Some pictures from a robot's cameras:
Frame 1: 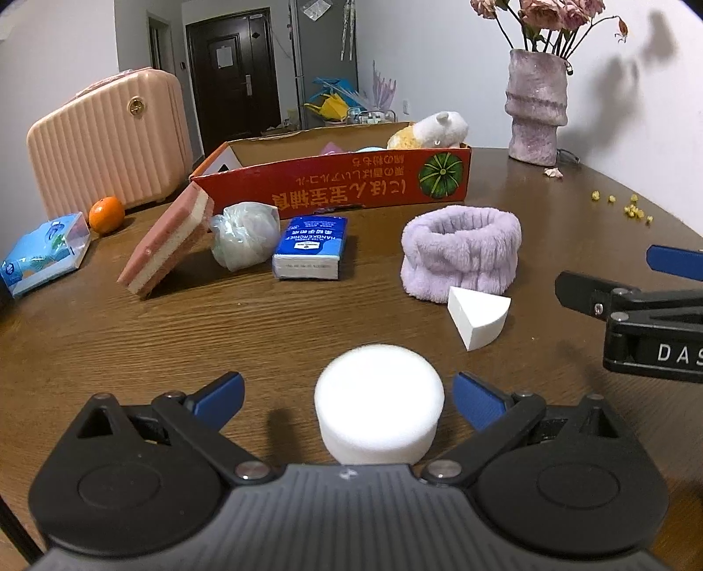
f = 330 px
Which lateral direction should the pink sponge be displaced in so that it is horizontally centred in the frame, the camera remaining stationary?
right
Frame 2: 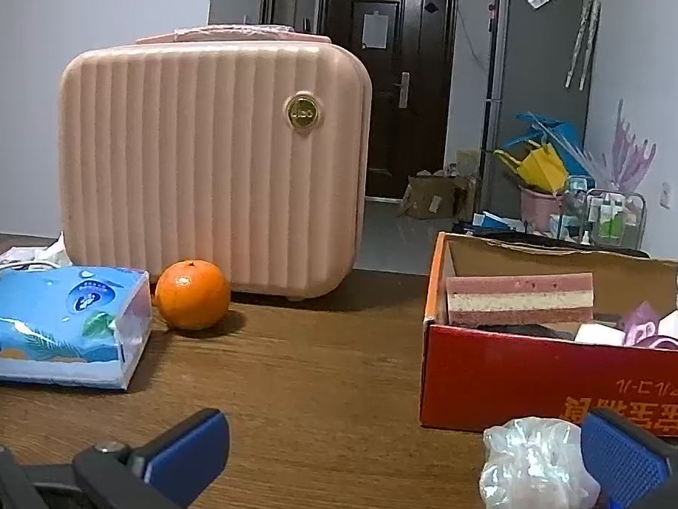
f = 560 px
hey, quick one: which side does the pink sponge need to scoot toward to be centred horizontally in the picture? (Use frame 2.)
left
